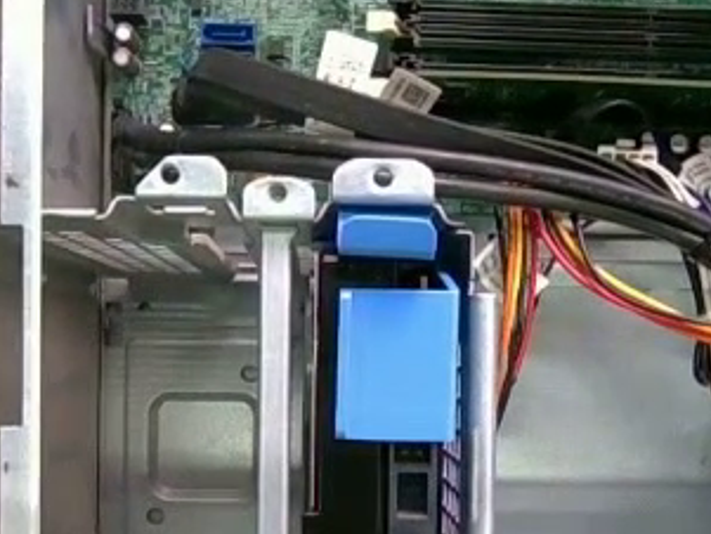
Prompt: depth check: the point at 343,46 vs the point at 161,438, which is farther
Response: the point at 161,438

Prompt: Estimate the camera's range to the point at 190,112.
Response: 27.6 cm

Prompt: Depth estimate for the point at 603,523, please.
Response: 31.4 cm

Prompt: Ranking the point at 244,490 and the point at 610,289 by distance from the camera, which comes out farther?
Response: the point at 244,490

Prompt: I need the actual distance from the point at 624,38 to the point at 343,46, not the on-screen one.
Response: 11.1 cm

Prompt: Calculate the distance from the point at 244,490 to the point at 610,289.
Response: 14.0 cm

